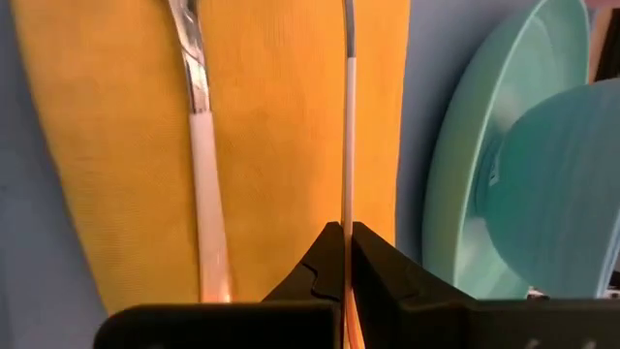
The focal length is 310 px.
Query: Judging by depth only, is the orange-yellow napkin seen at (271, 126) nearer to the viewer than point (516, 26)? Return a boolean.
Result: true
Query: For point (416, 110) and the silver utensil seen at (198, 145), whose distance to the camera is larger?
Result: point (416, 110)
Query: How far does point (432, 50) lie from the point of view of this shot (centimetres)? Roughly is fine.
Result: 17
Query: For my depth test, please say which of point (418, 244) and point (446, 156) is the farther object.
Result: point (418, 244)
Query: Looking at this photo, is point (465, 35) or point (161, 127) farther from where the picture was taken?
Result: point (465, 35)
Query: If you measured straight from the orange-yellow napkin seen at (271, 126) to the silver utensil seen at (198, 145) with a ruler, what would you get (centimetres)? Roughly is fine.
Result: 3
